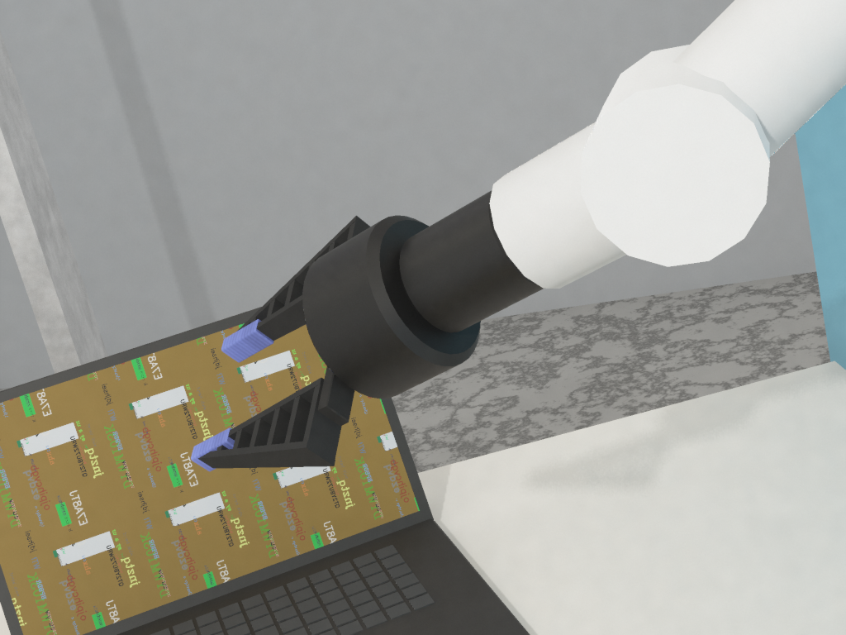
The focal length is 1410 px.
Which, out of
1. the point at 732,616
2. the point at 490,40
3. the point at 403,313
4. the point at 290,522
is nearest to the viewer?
the point at 403,313

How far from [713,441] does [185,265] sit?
2978mm

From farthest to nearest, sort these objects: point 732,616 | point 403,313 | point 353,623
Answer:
point 353,623
point 732,616
point 403,313

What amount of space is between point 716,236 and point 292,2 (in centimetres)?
332.4

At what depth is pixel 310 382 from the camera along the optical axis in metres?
1.18

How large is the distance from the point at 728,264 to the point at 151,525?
9.009 ft

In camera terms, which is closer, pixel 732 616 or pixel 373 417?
pixel 732 616

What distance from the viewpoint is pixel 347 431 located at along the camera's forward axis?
1179 mm

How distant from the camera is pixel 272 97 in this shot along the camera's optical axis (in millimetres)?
3791

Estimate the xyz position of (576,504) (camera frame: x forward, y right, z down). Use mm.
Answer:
(1171, 127, 156)

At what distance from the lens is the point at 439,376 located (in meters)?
3.56

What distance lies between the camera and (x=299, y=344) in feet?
3.88

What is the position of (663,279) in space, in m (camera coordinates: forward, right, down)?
(3.728, 0.635, -0.099)

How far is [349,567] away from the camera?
1.13 m

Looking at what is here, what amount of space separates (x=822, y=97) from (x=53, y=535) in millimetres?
806

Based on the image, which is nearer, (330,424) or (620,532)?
(330,424)

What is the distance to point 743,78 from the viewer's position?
48.2 centimetres

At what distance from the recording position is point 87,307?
263.6cm

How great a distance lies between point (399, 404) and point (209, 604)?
7.593 ft

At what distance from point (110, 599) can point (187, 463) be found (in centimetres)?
12.3

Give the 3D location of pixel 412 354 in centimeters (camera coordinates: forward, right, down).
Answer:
(56.4, -0.4, 1.5)

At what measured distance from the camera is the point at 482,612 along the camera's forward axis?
102.4 centimetres

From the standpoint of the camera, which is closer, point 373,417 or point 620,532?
point 620,532
